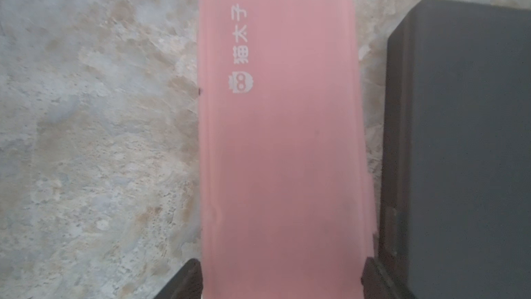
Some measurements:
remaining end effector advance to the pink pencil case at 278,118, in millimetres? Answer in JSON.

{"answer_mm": 33}

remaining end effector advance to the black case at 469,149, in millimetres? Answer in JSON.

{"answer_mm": 24}

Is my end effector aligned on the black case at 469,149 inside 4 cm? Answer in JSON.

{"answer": false}

